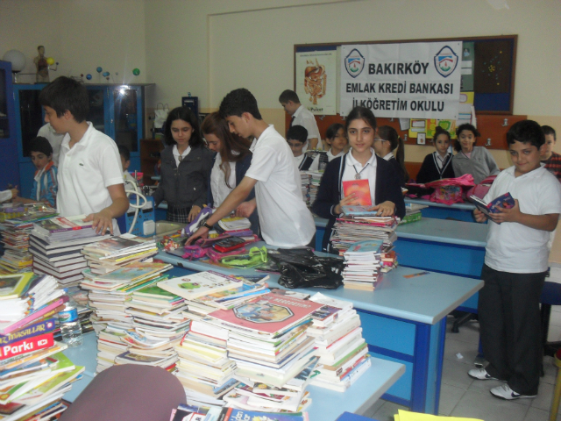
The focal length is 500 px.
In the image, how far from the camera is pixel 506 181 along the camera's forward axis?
9.17ft

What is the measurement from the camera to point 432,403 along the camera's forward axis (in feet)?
7.50

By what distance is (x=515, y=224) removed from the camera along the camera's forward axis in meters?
2.71

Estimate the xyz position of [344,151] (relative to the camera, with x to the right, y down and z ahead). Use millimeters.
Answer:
(722, -673, 5629)

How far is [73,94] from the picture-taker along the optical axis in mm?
2332

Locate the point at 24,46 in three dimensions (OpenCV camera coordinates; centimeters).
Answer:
(-416, -267, 804)

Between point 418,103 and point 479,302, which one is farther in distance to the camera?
point 418,103

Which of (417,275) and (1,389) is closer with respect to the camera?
(1,389)

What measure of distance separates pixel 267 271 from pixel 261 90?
5877 millimetres

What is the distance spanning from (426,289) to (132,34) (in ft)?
27.4

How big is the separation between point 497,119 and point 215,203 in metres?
4.12

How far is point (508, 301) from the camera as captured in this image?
2814mm

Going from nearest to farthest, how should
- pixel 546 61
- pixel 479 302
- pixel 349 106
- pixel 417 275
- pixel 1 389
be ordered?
pixel 1 389 < pixel 417 275 < pixel 479 302 < pixel 546 61 < pixel 349 106

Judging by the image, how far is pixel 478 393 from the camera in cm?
300

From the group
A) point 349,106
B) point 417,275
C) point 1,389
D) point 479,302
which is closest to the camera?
point 1,389

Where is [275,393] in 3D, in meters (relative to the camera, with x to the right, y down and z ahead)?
(-0.01, 0.49, 1.33)

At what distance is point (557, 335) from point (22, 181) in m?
7.19

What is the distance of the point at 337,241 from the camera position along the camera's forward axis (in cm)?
273

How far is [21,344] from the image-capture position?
4.30 ft

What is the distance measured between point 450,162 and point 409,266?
8.28ft

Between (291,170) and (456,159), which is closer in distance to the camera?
(291,170)

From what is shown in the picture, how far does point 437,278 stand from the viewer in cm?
247

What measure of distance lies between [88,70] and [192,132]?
6180mm
